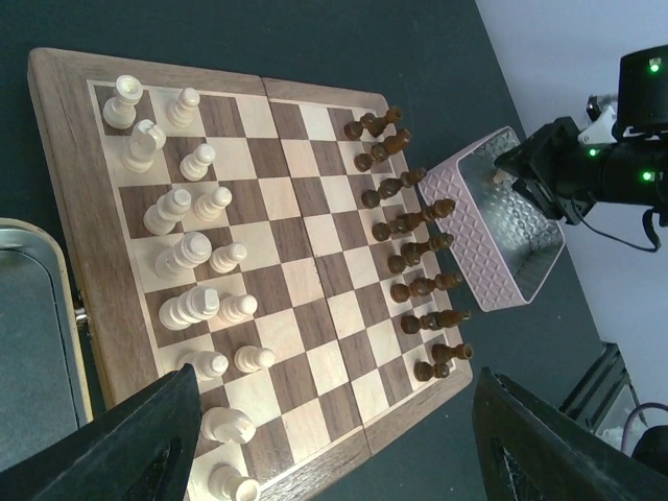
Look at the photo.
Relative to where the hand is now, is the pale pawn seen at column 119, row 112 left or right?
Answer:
Should be left.
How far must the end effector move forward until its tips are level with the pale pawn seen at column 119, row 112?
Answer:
Roughly 161 millimetres ahead of the tips.
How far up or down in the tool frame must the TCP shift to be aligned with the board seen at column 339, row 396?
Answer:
It's 138 millimetres down in the gripper's frame.
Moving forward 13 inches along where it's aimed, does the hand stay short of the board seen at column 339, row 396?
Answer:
Nope.
